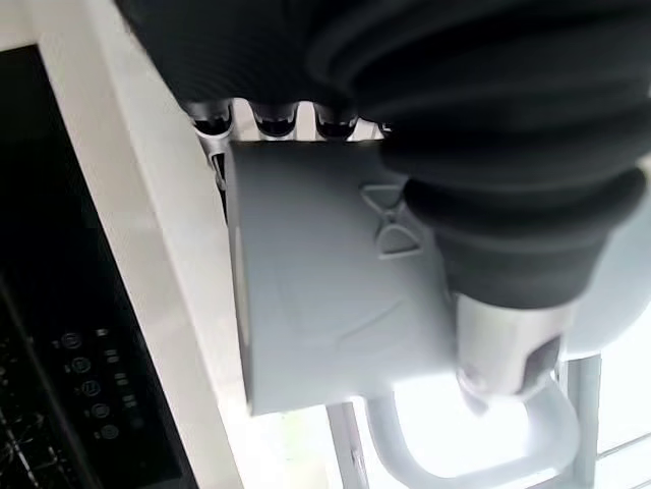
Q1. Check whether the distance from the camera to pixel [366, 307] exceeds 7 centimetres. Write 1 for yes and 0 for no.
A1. 1

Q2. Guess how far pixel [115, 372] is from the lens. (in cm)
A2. From where the picture was taken, pixel [115, 372] is about 28.8 centimetres away.

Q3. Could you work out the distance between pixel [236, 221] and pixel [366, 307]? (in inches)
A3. The distance of pixel [236, 221] from pixel [366, 307] is about 1.6 inches.

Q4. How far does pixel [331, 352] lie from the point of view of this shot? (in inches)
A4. The camera is separated from pixel [331, 352] by 3.3 inches.

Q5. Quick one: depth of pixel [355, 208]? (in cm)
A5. The camera sees pixel [355, 208] at a depth of 8.4 centimetres.

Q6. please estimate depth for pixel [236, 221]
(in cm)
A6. Seen from the camera, pixel [236, 221] lies at a depth of 8.2 centimetres.

